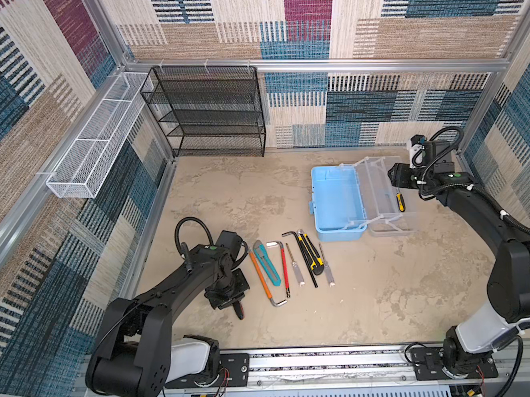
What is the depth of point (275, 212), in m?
1.049
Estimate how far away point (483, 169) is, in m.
1.139
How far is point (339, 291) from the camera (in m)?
0.874
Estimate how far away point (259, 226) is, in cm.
101.6
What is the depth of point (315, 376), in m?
0.746
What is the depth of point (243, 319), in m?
0.823
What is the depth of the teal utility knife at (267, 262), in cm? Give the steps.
Endpoints: (253, 242), (281, 282)
Real size: about 15.3 cm
Size in pixels = sqrt((281 - 253)^2 + (282 - 242)^2) = 49 px
Focal length: about 300 px
Depth = focal length * real size / size in pixels = 300 * 15.3 / 49 = 93.7 cm
